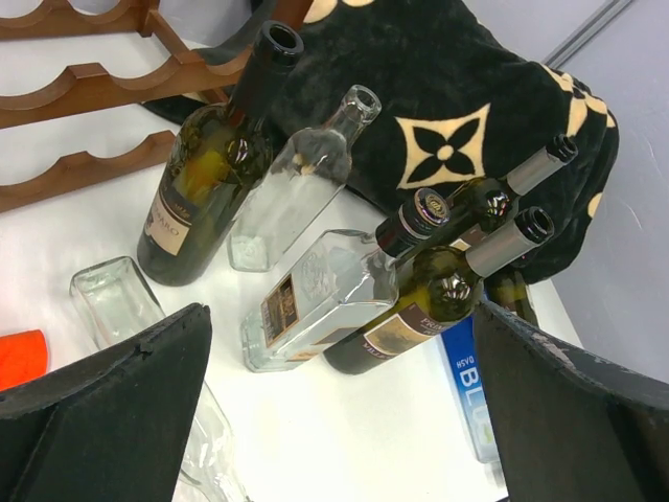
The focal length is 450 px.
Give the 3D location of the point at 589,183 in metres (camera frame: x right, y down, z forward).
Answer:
(0.385, -0.102, 0.671)

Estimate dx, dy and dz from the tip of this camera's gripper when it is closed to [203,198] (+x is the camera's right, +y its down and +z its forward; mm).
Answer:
(-104, -60, 206)

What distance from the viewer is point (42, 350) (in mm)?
365

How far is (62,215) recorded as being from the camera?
45.1 centimetres

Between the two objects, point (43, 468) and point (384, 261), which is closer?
point (43, 468)

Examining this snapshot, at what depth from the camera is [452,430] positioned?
1.861 feet

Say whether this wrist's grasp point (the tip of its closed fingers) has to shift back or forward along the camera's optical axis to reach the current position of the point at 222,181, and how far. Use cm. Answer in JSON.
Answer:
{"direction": "forward", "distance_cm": 19.3}

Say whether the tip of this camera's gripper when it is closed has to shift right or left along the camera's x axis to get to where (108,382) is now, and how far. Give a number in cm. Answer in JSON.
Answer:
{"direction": "left", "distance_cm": 4.4}

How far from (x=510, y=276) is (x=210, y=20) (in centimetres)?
59.1

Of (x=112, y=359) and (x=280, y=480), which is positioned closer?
(x=112, y=359)

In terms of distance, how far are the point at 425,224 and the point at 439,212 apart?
0.039 ft

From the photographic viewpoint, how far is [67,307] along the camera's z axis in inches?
16.28

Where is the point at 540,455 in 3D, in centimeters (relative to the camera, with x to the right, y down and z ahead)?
(4.4, 4.4, 9.5)

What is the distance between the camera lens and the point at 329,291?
34.2 cm

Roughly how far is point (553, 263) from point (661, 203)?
25.6 centimetres

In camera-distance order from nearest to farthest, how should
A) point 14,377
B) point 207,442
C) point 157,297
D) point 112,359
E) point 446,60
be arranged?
point 112,359, point 14,377, point 207,442, point 157,297, point 446,60

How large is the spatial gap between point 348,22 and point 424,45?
96mm

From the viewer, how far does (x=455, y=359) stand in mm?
615

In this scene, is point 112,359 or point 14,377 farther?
point 14,377

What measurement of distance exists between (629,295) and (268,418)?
2.344ft

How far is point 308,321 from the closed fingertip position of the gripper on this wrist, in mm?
223

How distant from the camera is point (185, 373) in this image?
0.124m

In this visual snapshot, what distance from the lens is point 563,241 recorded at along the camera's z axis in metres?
0.688

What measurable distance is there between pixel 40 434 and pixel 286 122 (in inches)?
21.87

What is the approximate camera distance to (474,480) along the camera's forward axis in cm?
54.8

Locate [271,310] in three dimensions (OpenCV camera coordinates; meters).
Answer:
(-0.059, 0.055, 0.424)

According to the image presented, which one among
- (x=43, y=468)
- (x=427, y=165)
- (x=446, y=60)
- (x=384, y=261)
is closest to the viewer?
(x=43, y=468)
